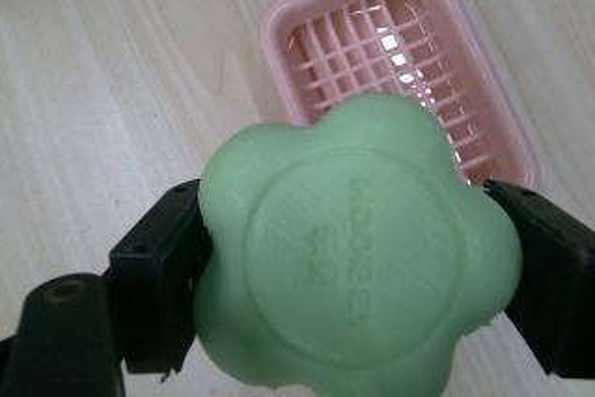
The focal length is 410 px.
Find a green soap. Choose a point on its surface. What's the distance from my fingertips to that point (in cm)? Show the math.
Where the fingertips would meet: at (338, 204), depth ~ 11.2 cm
Green soap: at (364, 267), depth ~ 6.8 cm
Ahead = object depth - fingertip depth = 6.8 - 11.2 = -4.4 cm
Right of the fingertips ~ 0.1 cm
Down from the fingertips ~ 0.7 cm
Total distance = sqrt(ahead**2 + right**2 + down**2) = sqrt((-4.4)**2 + 0.1**2 + 0.7**2) = 4.5 cm
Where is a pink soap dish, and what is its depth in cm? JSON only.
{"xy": [370, 30], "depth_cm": 17.8}
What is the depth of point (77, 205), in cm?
19.5
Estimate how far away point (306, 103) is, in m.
0.166
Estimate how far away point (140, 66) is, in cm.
20.2
